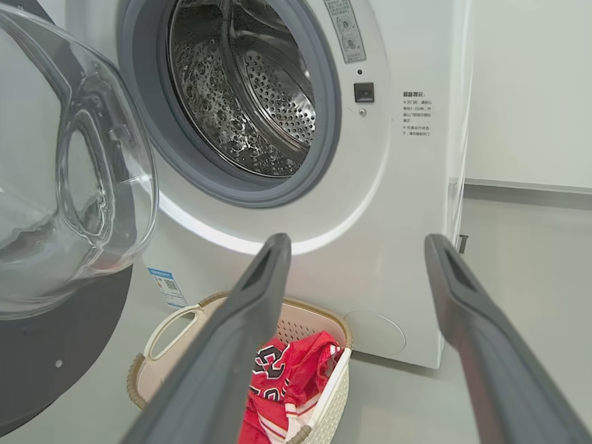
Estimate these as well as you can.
Distance of the clothes at pixel (289,374) relative to the small blue label at pixel (165,287)? 0.334m
Does the camera see the point at (478,134) from a shorter distance than the small blue label at pixel (165,287)? No.
The clothes at pixel (289,374): more than 1.2m from the lens or not? No.
What depth would a depth sensor at the camera report for the basket at pixel (139,382)? 0.474m or so.
Which sits in front relative to the camera, the point at (538,156) or the point at (336,351)? That's the point at (336,351).
Of the point at (386,400) and the point at (367,40), which has the smaller depth? Going with the point at (367,40).
Need depth of the point at (516,107) from the camera. 0.795m.
